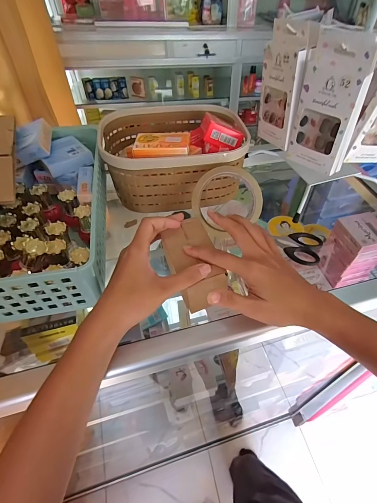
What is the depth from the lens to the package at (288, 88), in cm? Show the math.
Edges: (309, 10), (270, 144)
Real size across the line of sight ≈ 18.4 cm
Size in pixels = √((309 - 270)² + (144 - 10)²) = 140 px
Focal length ≈ 280 px
Depth = focal length × real size / size in pixels = 280 × 18.4 / 140 = 36.8 cm
